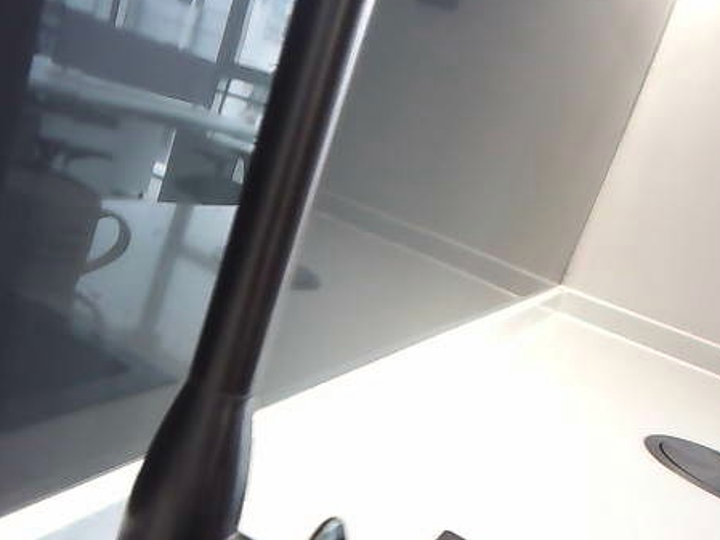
the surface at (244, 295)-to-surface at (396, 175) depth gap: 32 centimetres
the surface at (10, 162)-to-surface at (371, 340) depth gap: 38 centimetres
the surface at (60, 290)-to-surface at (332, 297) depth gap: 25 centimetres
true distance the surface at (396, 175) to the surface at (244, 295): 34 centimetres
dist the surface at (10, 162) to the surface at (332, 297): 31 centimetres
the surface at (603, 462) z distance from camera: 73 centimetres
